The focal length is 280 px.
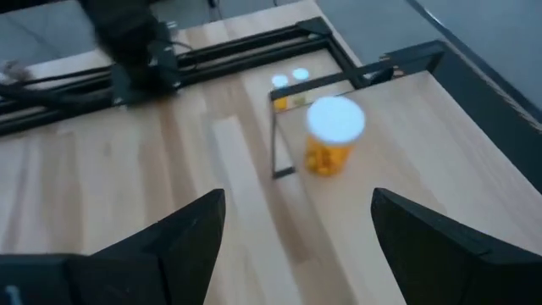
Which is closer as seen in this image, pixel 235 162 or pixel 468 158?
pixel 468 158

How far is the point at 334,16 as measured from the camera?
2.054m

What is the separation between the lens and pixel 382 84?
1.056 feet

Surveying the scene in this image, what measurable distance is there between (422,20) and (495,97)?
2.681 ft

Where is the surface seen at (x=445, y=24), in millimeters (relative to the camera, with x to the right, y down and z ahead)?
(1325, -993, 2095)

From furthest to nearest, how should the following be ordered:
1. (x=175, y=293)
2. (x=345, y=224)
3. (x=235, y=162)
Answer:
1. (x=235, y=162)
2. (x=345, y=224)
3. (x=175, y=293)

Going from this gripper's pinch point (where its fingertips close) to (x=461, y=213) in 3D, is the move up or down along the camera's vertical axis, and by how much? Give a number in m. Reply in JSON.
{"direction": "down", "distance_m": 0.035}

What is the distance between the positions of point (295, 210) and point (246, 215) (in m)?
0.071

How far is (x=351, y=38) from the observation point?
1.907 m

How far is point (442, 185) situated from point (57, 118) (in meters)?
0.607

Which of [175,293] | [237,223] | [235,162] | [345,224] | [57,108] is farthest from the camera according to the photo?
[57,108]

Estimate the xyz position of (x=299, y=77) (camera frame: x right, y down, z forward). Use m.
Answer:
(0.043, -0.125, 0.454)

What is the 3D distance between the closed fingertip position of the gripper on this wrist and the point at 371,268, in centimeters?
15.0

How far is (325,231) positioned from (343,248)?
2.0cm

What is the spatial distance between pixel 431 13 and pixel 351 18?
2.248 ft

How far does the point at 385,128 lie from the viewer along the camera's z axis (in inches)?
11.41

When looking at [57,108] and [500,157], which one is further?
[57,108]

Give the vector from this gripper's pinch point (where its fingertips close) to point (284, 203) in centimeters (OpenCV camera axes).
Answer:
(0.5, 5.6, 29.6)

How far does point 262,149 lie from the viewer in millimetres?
454

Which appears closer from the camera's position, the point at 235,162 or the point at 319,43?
the point at 235,162

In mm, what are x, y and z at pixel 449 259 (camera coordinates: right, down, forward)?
(43, 26, 66)

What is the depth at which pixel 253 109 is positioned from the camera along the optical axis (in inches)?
19.62

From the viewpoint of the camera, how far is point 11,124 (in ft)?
1.579

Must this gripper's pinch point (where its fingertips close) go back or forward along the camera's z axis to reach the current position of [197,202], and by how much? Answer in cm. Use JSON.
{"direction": "back", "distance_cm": 1.9}

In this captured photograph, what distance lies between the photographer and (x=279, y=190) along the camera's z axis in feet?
1.367

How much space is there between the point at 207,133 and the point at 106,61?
302 mm

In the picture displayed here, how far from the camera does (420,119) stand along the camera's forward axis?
11.56 inches
